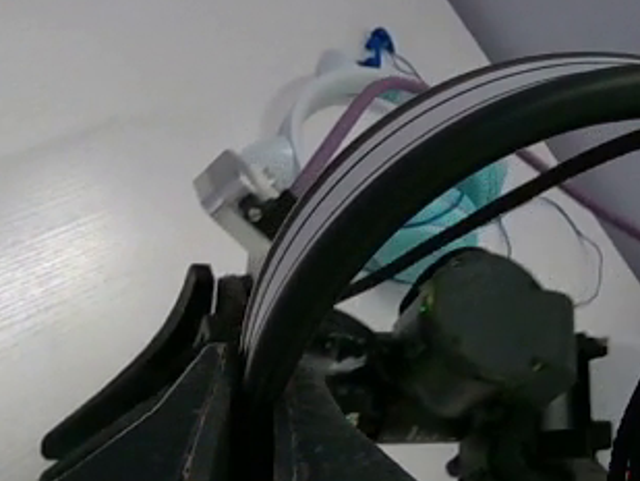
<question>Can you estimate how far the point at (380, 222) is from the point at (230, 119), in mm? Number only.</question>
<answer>536</answer>
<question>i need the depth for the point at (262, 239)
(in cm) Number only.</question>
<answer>35.1</answer>
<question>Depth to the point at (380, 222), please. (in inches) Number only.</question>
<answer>4.5</answer>
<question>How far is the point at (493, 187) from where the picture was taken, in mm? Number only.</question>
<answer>667</answer>
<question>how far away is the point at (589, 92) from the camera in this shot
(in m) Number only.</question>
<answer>0.111</answer>
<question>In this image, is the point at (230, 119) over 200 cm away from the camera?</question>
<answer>No</answer>
